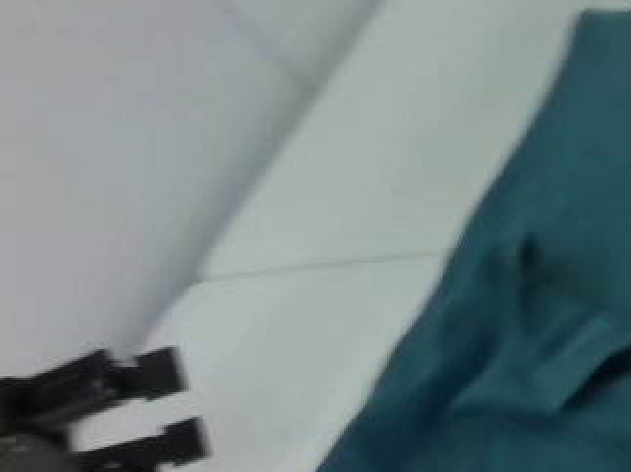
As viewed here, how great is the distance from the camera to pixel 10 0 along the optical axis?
0.911m

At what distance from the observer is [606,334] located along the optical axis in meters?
0.514

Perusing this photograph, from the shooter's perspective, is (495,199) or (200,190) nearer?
(495,199)

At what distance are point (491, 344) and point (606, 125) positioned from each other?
0.156 metres

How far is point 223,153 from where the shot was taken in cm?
101.3

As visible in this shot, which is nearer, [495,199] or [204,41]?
[495,199]

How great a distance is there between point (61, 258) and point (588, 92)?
0.449 metres

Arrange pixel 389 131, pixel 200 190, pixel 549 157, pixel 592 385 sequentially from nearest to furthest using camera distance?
1. pixel 592 385
2. pixel 549 157
3. pixel 389 131
4. pixel 200 190

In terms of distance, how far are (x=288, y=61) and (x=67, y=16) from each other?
20.3 centimetres

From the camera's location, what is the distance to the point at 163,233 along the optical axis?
0.983 meters

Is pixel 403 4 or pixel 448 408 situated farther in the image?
pixel 403 4

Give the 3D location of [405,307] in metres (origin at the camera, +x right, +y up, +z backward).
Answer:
(0.051, -0.041, -0.676)

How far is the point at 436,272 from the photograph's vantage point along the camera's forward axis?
26.57 inches

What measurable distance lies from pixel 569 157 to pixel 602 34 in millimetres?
119

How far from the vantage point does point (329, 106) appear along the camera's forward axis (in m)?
1.018

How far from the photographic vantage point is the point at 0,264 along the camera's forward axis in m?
0.911

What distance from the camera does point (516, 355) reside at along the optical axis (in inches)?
21.77

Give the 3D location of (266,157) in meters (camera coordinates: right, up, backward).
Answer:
(-0.043, 0.069, -1.037)

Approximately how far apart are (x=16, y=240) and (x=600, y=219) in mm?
497

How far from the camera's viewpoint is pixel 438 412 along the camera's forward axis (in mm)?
568

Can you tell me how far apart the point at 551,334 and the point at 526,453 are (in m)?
0.067

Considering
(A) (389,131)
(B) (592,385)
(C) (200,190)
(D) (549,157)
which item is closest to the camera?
(B) (592,385)

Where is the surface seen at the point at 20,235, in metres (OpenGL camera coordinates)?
(-0.222, 0.001, -0.918)
